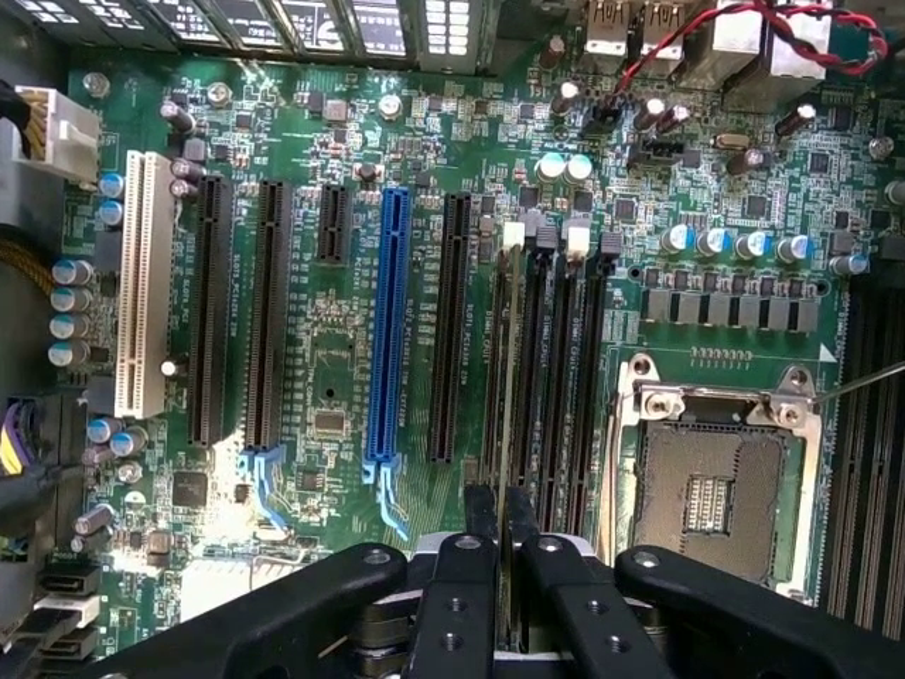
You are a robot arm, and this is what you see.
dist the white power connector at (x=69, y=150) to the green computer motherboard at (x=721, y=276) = 21.6cm.
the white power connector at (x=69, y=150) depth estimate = 17.1cm.
